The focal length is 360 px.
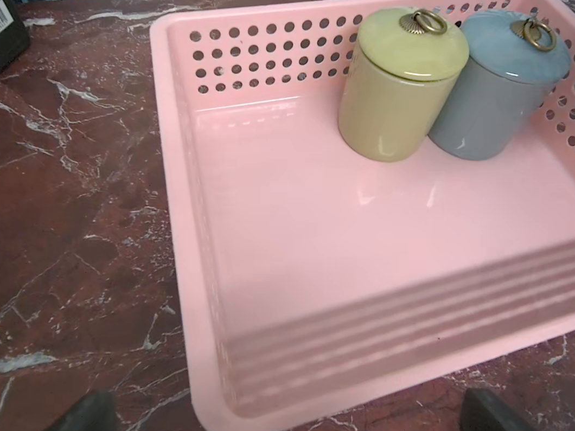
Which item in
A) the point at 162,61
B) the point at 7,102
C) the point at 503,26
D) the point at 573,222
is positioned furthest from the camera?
the point at 7,102

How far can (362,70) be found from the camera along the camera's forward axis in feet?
0.847

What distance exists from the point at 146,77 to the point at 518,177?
1.142ft

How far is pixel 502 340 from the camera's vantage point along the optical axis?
6.31 inches

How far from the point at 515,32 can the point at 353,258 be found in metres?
0.192

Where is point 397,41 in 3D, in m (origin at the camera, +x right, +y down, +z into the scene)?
(0.075, -0.111, 0.243)

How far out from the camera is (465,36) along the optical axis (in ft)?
0.869

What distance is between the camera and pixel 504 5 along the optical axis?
0.328 meters

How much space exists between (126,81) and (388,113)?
0.798 ft

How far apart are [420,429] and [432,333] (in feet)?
0.179

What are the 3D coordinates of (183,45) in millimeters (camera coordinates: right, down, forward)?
(-79, -121, 270)

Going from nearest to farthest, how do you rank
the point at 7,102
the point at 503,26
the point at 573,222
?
the point at 503,26, the point at 573,222, the point at 7,102

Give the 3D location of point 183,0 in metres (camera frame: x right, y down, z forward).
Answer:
(-0.120, -0.234, 0.410)

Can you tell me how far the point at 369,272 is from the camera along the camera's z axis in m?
0.262

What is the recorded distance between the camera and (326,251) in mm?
266

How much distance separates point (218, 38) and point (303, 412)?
0.246 m

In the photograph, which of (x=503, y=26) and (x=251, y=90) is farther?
(x=251, y=90)

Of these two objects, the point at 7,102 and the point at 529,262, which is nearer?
the point at 529,262

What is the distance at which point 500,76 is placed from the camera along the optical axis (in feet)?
0.821

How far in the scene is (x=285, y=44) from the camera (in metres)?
0.294

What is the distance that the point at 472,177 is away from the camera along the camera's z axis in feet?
1.016

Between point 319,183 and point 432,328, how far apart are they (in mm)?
127

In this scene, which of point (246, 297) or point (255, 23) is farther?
point (255, 23)
